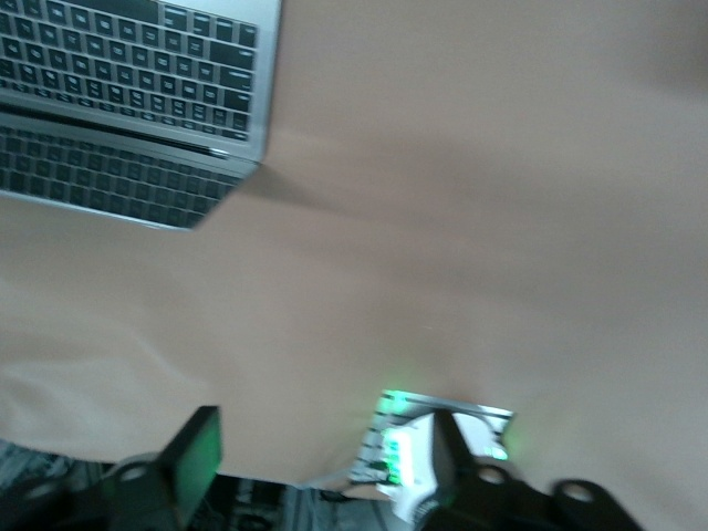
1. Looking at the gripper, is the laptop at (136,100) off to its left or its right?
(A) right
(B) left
(B)
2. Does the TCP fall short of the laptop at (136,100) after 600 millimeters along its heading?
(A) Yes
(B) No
(B)
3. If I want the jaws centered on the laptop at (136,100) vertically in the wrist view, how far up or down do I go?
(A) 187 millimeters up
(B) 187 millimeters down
(A)
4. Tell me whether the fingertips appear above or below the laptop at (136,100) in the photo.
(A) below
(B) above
(A)
